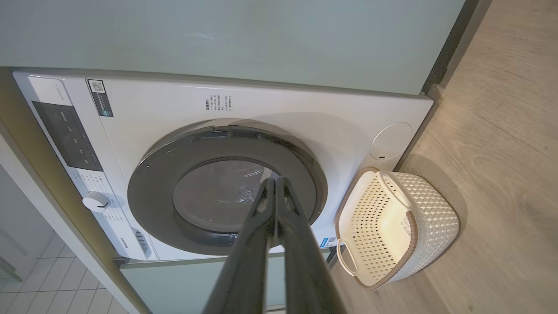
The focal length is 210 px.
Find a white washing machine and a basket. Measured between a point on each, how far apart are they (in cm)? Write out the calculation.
White washing machine: pixel (171, 143), depth ≈ 35.8 cm
Basket: pixel (396, 218), depth ≈ 59.7 cm
Offset across the image ≈ 55.6 cm
Depth offset = 59.7 - 35.8 = 23.9 cm
Total distance = √(offset across the image² + depth offset²) = √(55.6² + 23.9²) = 60.5 cm
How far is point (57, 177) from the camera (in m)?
0.420
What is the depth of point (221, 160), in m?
0.418
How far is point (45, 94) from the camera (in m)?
0.314
